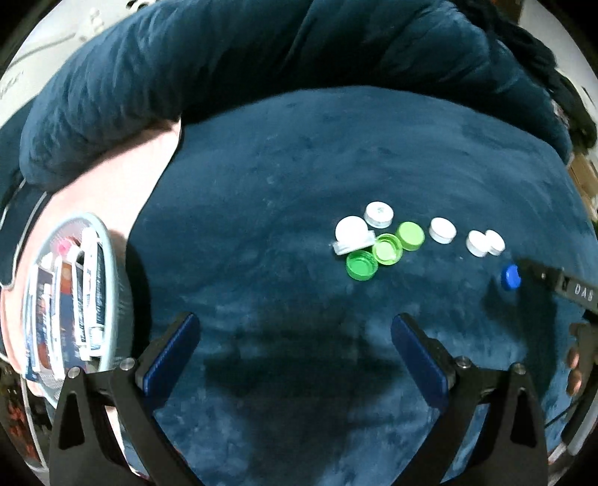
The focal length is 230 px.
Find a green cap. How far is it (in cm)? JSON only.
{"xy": [362, 265], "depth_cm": 20.4}
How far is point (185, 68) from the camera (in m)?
0.238
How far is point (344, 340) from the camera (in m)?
0.184
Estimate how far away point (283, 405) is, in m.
0.166
